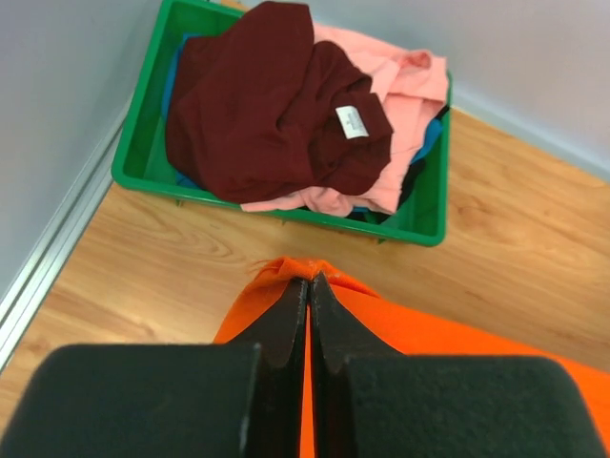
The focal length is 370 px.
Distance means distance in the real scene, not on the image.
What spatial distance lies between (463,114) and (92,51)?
49.1 centimetres

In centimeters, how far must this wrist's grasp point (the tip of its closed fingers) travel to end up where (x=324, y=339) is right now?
6.7

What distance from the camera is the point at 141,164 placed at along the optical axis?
1.385 feet

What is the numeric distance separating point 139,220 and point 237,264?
0.124m

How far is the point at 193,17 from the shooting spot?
0.448 meters

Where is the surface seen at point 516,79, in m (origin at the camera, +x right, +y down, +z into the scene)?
(0.285, -0.212, 0.512)

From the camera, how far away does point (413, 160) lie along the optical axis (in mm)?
454

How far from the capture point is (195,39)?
447 mm

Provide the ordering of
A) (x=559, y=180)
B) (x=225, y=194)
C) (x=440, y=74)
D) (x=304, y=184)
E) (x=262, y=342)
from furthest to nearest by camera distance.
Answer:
1. (x=559, y=180)
2. (x=440, y=74)
3. (x=304, y=184)
4. (x=225, y=194)
5. (x=262, y=342)

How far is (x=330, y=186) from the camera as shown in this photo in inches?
15.11

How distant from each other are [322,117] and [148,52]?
8.58 inches

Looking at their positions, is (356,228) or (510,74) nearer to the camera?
(356,228)

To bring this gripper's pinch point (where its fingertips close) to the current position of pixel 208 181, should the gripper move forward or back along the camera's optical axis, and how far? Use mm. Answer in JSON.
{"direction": "forward", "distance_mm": 206}

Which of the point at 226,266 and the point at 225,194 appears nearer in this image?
the point at 225,194

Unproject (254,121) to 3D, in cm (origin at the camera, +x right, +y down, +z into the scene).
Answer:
(-5.0, -9.6, 32.5)

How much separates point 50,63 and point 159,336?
287mm

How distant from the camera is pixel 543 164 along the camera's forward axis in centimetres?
56.7

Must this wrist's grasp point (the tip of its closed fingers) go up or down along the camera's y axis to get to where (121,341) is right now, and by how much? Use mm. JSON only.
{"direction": "down", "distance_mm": 97}

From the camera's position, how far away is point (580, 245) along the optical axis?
54.5 cm

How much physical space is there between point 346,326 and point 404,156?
37.4 centimetres

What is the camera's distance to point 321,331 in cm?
8.8

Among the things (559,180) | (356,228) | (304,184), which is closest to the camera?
(304,184)

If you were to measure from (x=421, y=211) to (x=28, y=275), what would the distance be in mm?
458

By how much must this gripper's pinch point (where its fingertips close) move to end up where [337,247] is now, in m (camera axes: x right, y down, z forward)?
(0.034, -0.001, 0.320)

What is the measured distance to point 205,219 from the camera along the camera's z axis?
0.444m

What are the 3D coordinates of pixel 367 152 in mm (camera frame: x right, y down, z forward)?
(59, -84, 394)
